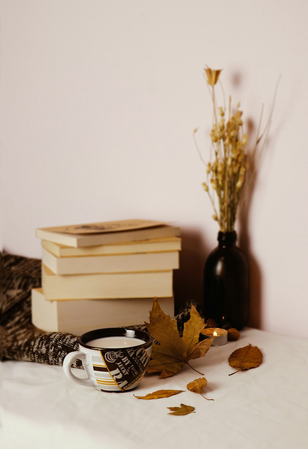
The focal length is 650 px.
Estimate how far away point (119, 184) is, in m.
1.252
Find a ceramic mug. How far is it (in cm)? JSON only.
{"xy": [111, 358], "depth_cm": 80.8}
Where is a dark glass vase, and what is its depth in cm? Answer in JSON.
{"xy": [226, 284], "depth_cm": 103.5}
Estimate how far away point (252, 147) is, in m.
1.070
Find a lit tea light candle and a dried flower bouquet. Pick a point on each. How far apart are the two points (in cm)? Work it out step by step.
Lit tea light candle: at (216, 335), depth ≈ 96.9 cm
Dried flower bouquet: at (230, 157), depth ≈ 102.7 cm
Difference across the image ≈ 27.4 cm
Depth difference = 102.7 - 96.9 = 5.8 cm
Total distance = sqrt(difference across the image^2 + depth difference^2) = sqrt(27.4^2 + 5.8^2) = 28.0 cm
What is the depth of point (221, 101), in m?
1.097
